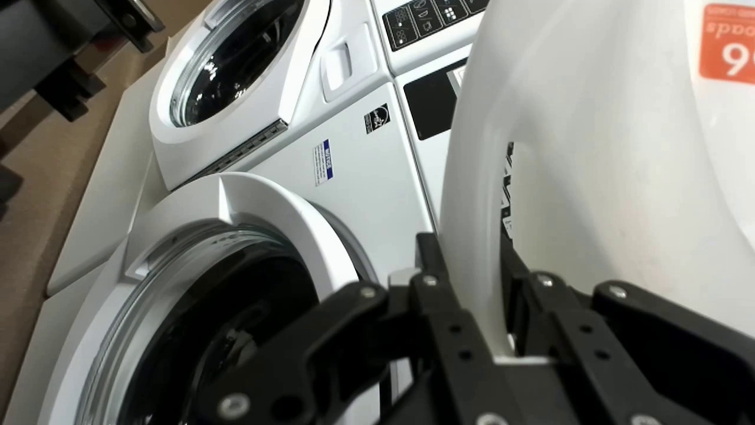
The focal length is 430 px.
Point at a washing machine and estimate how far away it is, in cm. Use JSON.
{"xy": [271, 234], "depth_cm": 49.0}
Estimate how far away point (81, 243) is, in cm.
90.6
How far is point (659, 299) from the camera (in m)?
0.116
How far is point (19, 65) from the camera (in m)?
0.270
